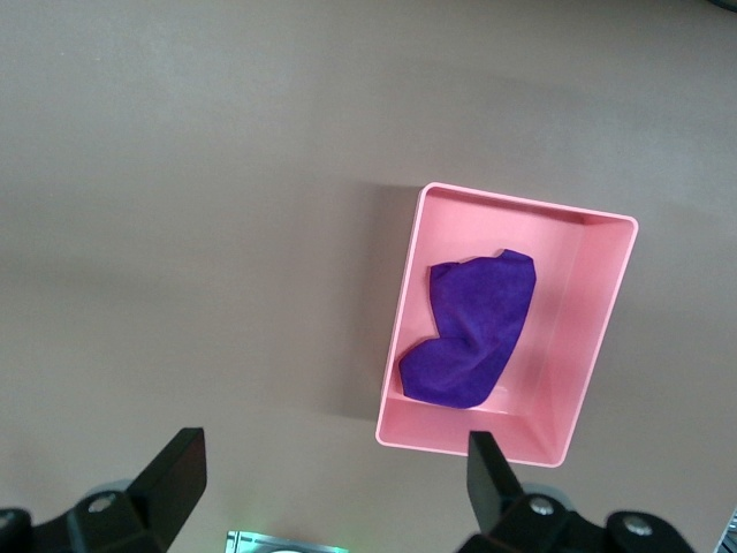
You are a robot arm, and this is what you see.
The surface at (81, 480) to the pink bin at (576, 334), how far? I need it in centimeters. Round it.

It comes to 75 cm.

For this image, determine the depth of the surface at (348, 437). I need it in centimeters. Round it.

Somewhere near 65 cm.

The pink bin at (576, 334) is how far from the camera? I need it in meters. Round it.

Estimated at 0.56 m.

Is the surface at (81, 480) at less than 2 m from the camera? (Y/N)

Y

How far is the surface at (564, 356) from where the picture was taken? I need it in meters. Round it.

Roughly 0.58 m.

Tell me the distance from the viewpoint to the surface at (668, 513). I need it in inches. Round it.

I'd estimate 27 in.

